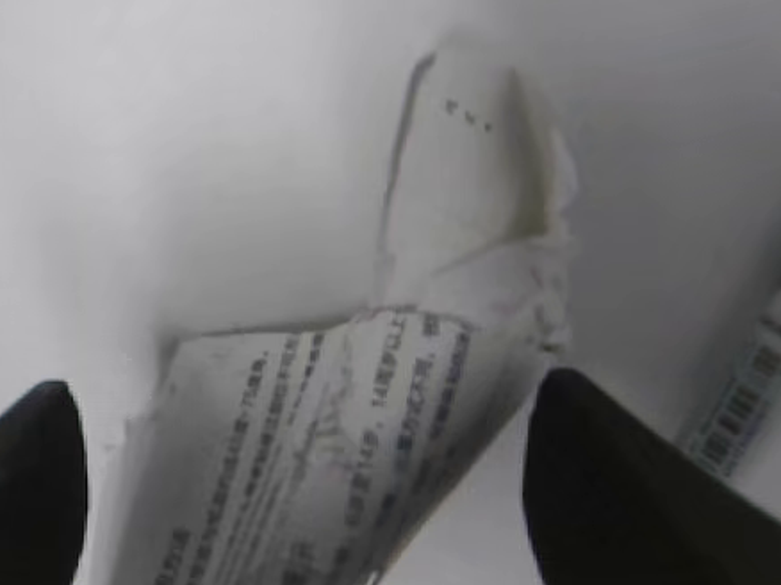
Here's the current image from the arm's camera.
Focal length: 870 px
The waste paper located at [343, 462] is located 0.015 metres from the end effector's fingertips.
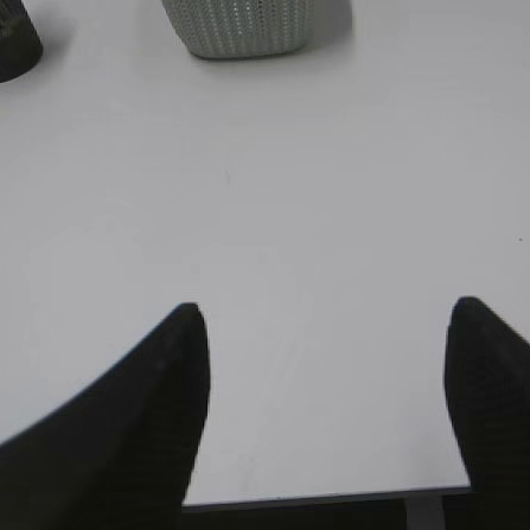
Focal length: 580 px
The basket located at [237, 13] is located 0.430 metres from the end effector's fingertips.
